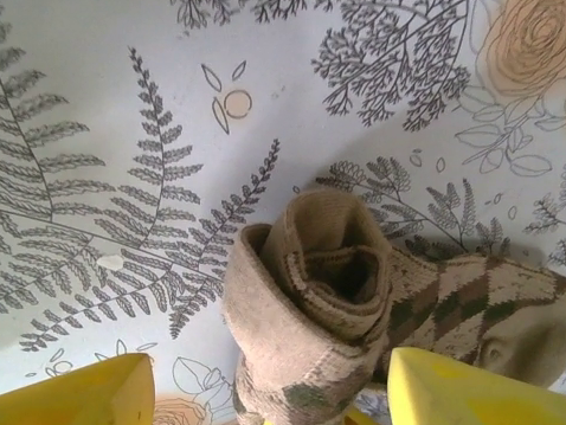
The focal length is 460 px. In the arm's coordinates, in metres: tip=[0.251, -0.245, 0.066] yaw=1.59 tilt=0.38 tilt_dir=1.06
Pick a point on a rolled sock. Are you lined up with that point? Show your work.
Rolled sock: at (319, 300)
Going straight down, the gripper lands at: (226, 261)
Error right in the picture ≈ 0.018 m
Error up in the picture ≈ -0.001 m
Picture right, in the arm's axes = (cos(yaw), sin(yaw)) = (cos(1.59), sin(1.59)) = (-0.019, 1.000)
Picture up, in the arm's axes = (-sin(yaw), cos(yaw)) = (-1.000, -0.019)
Move = error right * picture right + error up * picture up = 0.018 * (-0.019, 1.000) + (-0.001) * (-1.000, -0.019) = (0.001, 0.018) m
New position = tip + move = (0.251, -0.245) + (0.001, 0.018) = (0.252, -0.227) m
Distance to move = sqrt(0.001^2 + 0.018^2) = 0.018 m
Lined up (within 0.02 m)? 0.018 < 0.02, so yes
